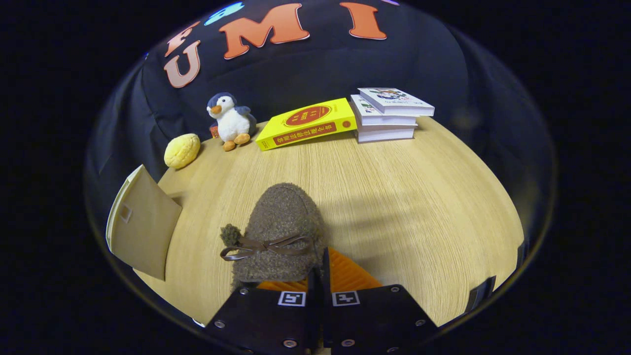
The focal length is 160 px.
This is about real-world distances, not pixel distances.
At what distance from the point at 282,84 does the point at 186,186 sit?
0.559 m

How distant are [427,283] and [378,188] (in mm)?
199

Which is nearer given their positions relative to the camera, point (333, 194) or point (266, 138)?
point (333, 194)

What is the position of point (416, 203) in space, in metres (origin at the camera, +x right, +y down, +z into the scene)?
(0.160, 0.037, 0.234)

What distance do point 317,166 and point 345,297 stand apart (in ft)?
0.950

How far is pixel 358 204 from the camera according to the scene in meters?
0.256

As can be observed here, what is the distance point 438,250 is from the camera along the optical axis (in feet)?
0.552

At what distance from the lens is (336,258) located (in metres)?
0.123

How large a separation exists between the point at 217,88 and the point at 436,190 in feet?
2.976

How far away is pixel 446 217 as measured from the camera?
20.2cm

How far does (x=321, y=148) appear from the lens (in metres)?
0.378

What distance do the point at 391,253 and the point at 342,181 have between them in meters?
0.167

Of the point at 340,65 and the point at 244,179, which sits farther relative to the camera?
the point at 340,65

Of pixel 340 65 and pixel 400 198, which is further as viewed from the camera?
pixel 340 65

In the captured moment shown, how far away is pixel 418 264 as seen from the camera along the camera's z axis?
0.538 feet

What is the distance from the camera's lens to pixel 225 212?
0.288 meters

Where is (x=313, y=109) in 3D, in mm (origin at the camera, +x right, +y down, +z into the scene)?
(-21, -260, 443)

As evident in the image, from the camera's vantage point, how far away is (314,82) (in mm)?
515

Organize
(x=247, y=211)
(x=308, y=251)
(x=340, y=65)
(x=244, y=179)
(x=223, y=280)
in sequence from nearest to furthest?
(x=308, y=251), (x=223, y=280), (x=247, y=211), (x=244, y=179), (x=340, y=65)

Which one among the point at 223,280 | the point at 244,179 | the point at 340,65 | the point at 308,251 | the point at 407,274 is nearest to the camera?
the point at 308,251

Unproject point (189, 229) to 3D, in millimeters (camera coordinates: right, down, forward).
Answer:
(-302, 119, 268)

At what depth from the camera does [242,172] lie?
0.369 m

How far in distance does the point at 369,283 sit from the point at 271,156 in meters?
0.377
